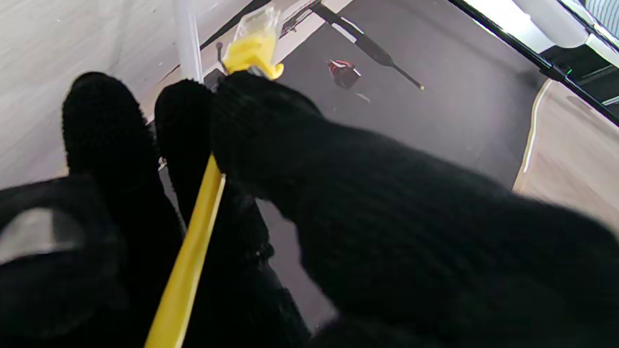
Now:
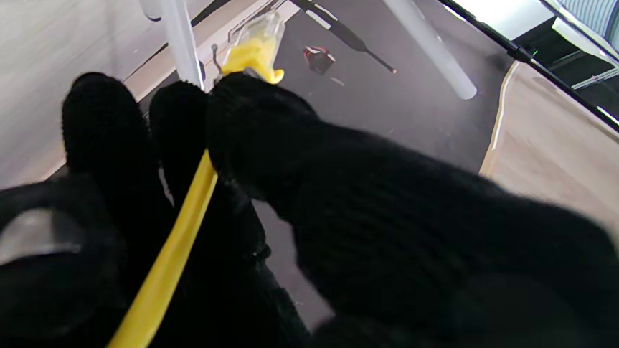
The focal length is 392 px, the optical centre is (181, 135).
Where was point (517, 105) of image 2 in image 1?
[549, 125]
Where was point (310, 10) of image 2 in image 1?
[336, 23]
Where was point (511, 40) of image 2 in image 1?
[539, 54]
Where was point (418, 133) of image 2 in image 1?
[446, 152]
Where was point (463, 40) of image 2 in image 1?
[493, 56]
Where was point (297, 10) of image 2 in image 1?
[322, 23]
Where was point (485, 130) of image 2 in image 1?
[516, 151]
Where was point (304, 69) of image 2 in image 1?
[329, 83]
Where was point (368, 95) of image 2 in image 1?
[394, 112]
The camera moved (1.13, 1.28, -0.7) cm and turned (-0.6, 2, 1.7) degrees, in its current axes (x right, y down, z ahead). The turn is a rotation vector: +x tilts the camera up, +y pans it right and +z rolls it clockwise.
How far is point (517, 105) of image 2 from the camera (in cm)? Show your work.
In image 1: (549, 125)
Lens distortion: small
Corrected for the turn = (549, 125) rotated by (0.6, -2, -1.7) degrees = (524, 111)
Disparity in x = 524 − 517 = 7 px, too small to triangulate
Depth by eye ≈ 80.3 cm
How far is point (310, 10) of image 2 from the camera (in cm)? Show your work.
In image 1: (336, 23)
Lens distortion: small
Corrected for the turn = (336, 23) rotated by (0.6, -2, -1.7) degrees = (317, 16)
Disparity in x = 317 − 310 = 7 px, too small to triangulate
Depth by eye ≈ 77.4 cm
